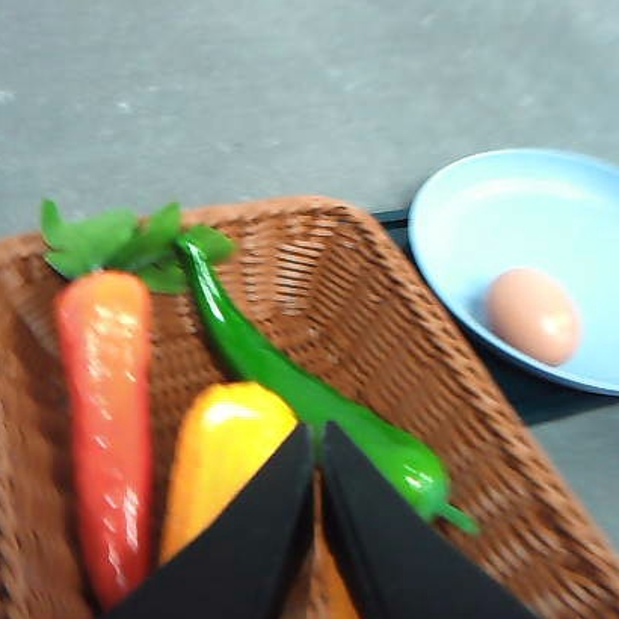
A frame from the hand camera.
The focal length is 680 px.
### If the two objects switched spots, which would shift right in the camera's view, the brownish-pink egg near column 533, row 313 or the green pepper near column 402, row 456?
The green pepper

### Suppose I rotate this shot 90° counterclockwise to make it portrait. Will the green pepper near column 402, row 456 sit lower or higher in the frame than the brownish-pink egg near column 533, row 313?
Lower

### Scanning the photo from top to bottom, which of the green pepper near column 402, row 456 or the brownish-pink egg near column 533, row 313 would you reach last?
The green pepper

